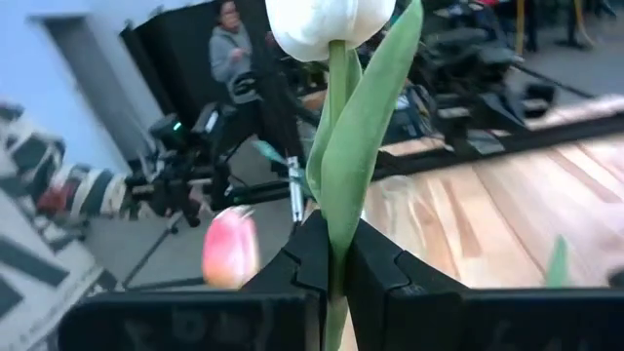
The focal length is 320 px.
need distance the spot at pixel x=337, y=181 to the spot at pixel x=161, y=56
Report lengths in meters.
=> 4.037 m or so.
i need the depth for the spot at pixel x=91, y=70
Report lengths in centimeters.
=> Roughly 402.9 cm.
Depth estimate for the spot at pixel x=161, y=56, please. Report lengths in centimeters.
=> Maybe 352.6 cm.
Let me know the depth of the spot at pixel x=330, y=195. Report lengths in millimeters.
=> Maybe 94 mm.
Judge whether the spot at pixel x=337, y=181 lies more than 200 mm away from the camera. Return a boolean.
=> False
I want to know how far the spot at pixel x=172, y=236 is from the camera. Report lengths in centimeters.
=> About 257.5 cm from the camera.
